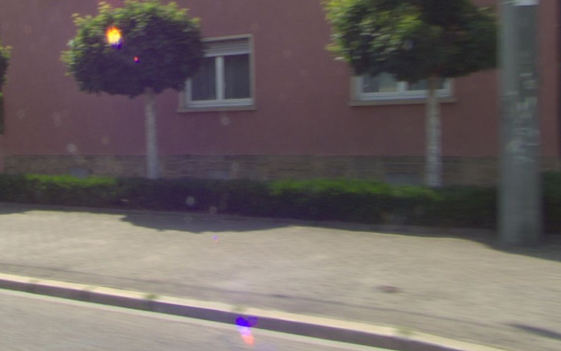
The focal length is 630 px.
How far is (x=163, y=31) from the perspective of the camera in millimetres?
10647

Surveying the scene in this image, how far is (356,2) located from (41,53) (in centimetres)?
914

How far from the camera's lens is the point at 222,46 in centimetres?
1352

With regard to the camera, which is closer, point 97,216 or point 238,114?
point 97,216

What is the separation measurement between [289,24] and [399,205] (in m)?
5.30

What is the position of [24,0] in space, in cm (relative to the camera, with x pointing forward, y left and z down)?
(1521, 650, -428)

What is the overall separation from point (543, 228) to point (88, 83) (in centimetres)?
724

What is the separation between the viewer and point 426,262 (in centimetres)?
721

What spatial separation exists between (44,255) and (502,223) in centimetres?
558

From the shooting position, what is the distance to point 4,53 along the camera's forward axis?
13.1 meters

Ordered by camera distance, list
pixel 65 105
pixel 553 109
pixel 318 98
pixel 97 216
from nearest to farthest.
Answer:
pixel 97 216 → pixel 553 109 → pixel 318 98 → pixel 65 105

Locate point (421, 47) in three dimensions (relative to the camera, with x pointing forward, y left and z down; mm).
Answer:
(8642, -1794, -1616)

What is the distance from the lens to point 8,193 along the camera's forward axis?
11.4m

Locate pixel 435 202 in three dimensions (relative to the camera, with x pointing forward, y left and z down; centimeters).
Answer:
(870, -195, 32)

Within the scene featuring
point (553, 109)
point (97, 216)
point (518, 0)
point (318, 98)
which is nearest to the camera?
point (518, 0)

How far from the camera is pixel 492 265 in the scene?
284 inches

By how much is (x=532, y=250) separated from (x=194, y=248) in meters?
3.91

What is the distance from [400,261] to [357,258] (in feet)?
1.48

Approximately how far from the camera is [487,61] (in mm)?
9230

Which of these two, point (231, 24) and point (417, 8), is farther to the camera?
point (231, 24)

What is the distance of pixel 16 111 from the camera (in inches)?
613

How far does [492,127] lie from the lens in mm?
11719

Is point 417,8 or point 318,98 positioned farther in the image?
point 318,98
